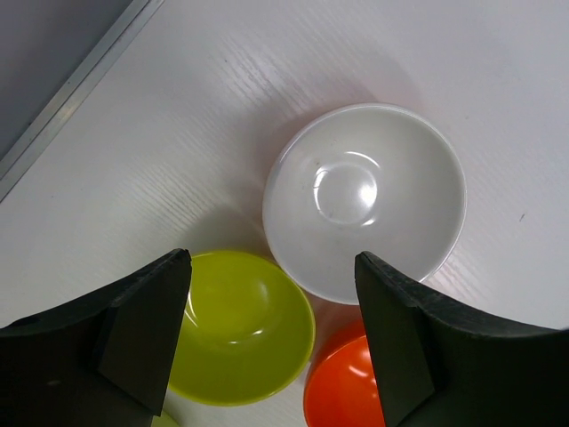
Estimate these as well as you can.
What is the separation between the fingertips and the white bowl at (368, 178) in cm? 11.5 centimetres.
For alignment with the lime green bowl at (245, 342), what lateral step should the arm take in cm? 2.6 centimetres to the left.
Find: distance between gripper tips and the orange bowl at (340, 390). Report lengths in cm. 17.6 centimetres.
distance camera the lime green bowl at (245, 342)
Report lengths in cm. 26.6 centimetres.
